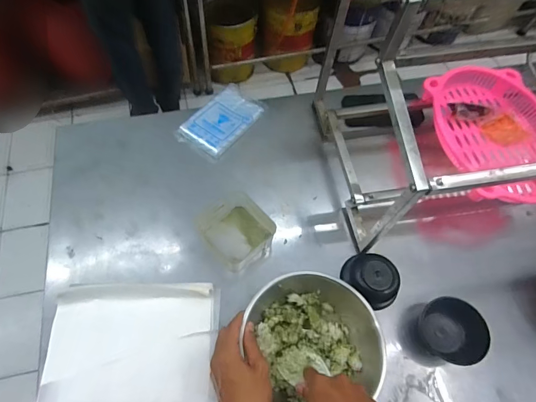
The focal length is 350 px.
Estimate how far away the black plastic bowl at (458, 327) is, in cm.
52.5
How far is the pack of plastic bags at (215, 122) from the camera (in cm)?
70.8
